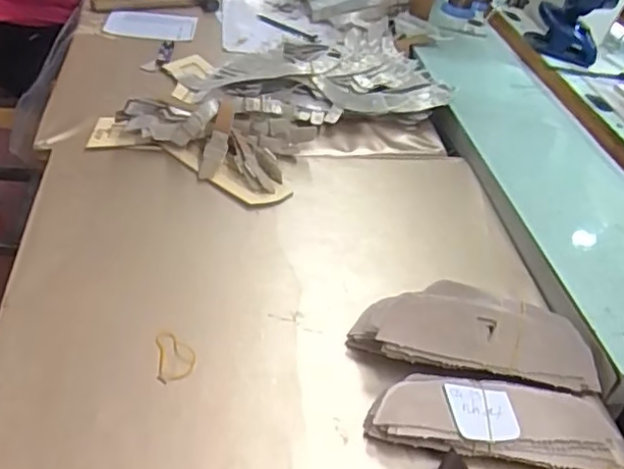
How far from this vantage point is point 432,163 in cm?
80.9

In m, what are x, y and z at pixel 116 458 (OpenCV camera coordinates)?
(-0.141, 0.162, 0.446)

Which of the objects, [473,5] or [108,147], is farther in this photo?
[473,5]

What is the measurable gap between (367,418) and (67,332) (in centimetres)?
26.4

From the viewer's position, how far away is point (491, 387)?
1.697 ft

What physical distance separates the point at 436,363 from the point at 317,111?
430mm

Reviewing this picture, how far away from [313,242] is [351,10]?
0.592 meters

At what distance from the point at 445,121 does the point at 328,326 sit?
0.407 meters

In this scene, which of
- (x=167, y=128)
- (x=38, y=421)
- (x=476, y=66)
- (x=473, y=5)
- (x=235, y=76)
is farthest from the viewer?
(x=473, y=5)

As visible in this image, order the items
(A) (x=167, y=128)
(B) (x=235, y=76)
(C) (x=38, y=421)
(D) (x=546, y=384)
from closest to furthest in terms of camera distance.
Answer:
1. (C) (x=38, y=421)
2. (D) (x=546, y=384)
3. (A) (x=167, y=128)
4. (B) (x=235, y=76)

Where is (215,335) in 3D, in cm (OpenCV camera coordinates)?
(-8.6, 9.0, 54.7)

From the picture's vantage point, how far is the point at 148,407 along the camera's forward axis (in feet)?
1.572

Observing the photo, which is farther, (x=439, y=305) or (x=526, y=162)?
(x=526, y=162)

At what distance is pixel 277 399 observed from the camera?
0.506m

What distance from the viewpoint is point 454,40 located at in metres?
1.073

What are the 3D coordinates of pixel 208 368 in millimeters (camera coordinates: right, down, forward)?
(-88, 113, 521)

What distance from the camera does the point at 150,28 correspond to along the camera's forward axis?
1.014 metres

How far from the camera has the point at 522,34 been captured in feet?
3.673

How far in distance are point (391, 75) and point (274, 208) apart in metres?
0.302

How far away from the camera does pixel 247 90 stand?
0.854 metres

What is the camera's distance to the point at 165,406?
1.581ft

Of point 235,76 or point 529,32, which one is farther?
point 529,32

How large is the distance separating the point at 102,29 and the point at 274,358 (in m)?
0.705
